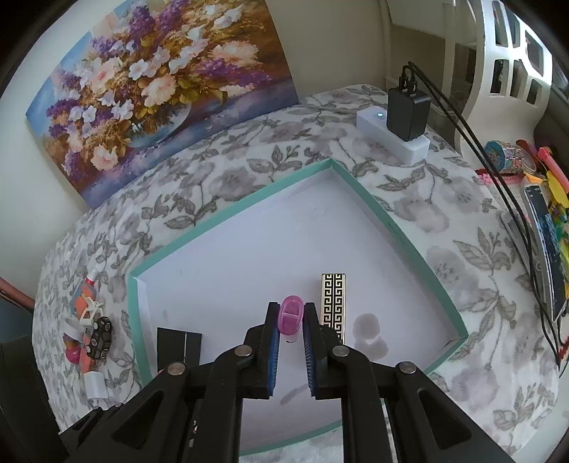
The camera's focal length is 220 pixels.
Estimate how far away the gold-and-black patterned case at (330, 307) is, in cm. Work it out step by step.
Actual span: about 2.0 cm
Opposite edges: (321, 307), (345, 308)
Span in pixels = sqrt((345 - 321)^2 + (308 - 307)^2) = 24 px
Distance = focal length * actual span / span in pixels = 220 * 2.0 / 24 = 18.3 cm
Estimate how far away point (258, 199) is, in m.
0.236
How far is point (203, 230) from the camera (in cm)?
23.4
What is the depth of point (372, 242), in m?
0.204
